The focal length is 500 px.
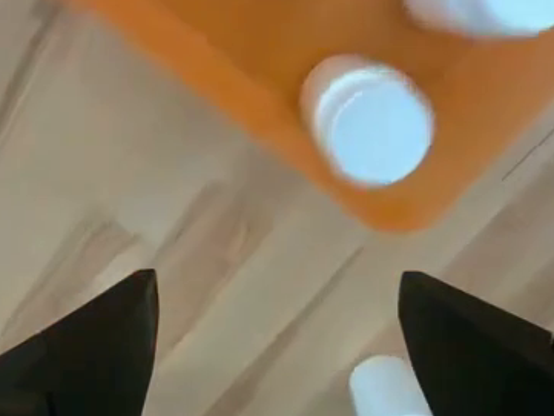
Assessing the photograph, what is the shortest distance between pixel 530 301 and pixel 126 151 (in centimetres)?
25.6

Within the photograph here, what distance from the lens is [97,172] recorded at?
0.26 m

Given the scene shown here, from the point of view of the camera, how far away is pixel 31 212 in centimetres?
26.1

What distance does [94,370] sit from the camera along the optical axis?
0.225 feet

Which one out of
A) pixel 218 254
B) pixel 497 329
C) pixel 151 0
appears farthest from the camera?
pixel 218 254

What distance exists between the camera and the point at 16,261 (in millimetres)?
271

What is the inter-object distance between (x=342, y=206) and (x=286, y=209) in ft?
0.10

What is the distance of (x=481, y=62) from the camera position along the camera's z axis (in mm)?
250

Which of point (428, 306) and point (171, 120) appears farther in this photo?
point (171, 120)

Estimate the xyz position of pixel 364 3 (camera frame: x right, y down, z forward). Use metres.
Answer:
(0.040, -0.095, 0.235)

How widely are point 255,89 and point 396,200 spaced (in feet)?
0.31

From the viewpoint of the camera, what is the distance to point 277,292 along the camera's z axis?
29.6 centimetres

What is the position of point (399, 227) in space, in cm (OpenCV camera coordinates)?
(6.6, 1.1, 27.7)

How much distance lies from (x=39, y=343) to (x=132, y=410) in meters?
0.03

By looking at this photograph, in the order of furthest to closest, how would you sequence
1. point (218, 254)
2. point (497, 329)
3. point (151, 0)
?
point (218, 254) → point (151, 0) → point (497, 329)

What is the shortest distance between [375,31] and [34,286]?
0.23 m

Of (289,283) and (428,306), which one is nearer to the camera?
(428,306)

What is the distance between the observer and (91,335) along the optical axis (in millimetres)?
72

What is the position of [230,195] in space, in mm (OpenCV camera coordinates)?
(-26, -7, 270)

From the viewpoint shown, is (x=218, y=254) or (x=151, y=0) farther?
(x=218, y=254)

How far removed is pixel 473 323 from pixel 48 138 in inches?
9.04

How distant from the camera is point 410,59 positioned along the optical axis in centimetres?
24.6

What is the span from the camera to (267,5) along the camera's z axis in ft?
0.77
